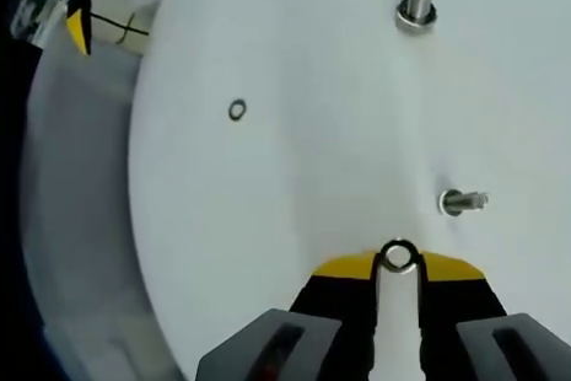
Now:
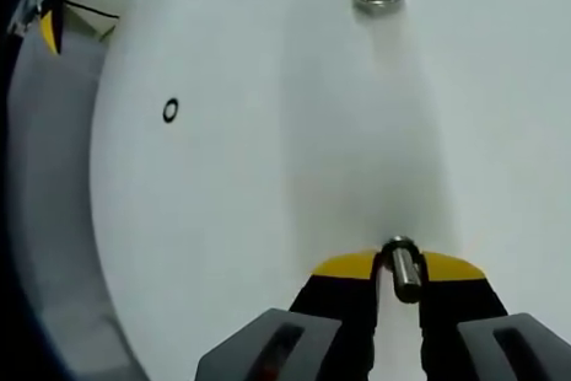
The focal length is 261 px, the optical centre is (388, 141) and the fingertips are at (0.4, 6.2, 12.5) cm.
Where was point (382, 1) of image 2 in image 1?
[420, 25]
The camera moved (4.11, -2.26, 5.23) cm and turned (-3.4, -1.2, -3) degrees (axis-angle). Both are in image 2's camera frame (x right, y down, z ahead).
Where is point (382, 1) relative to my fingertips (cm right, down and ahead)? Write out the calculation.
Match in image 1: (420, 25)
Lens distortion: too large to triangulate
Estimated depth ≈ 14.5 cm
Right of the camera ≈ -0.4 cm
Down from the camera ≈ -8.6 cm
From the fingertips = (right, down, depth) - fingertips = (-0.4, -8.6, 14.5) - (0.4, 6.2, 12.5) = (-0.8, -14.8, 2.0) cm
If I closed now, would that point be between the fingertips? no
